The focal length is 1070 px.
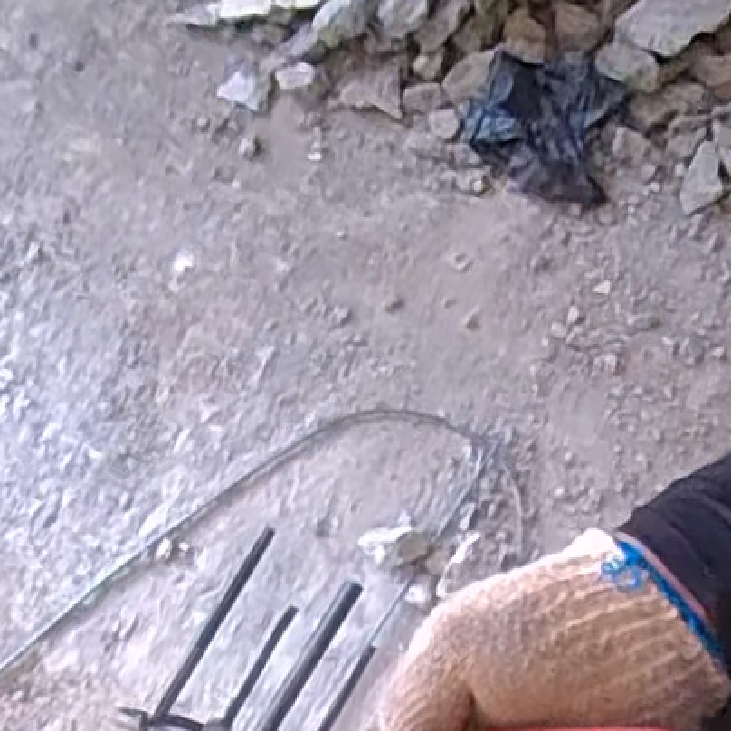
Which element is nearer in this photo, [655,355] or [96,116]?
[655,355]

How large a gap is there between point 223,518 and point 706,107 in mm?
1051

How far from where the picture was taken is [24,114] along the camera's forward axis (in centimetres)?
193.6

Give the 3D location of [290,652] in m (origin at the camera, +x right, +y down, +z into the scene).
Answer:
(-0.096, 0.384, 1.454)

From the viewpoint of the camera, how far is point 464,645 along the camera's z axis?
34.8cm

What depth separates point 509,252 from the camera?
1.734 m

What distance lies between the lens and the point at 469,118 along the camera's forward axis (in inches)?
69.72

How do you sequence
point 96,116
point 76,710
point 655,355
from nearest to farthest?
point 76,710
point 655,355
point 96,116

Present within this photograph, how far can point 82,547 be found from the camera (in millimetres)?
1587

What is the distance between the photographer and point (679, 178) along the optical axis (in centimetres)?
174.3

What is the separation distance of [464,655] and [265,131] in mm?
1599

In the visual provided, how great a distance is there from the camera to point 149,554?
1.570 meters

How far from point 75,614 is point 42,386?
35.8cm

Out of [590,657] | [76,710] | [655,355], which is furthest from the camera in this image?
[655,355]

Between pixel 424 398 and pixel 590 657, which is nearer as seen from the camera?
pixel 590 657

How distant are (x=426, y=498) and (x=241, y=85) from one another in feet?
2.661

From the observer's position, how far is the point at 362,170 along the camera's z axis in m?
1.812

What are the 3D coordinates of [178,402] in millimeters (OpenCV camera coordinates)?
(-272, 57, 1673)

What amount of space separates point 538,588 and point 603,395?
130.7cm

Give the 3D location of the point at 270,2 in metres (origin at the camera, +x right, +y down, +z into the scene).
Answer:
(-0.155, -0.627, 1.934)

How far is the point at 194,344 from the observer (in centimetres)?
171.6

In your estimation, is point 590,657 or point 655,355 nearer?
point 590,657

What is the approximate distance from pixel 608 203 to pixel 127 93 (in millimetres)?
849
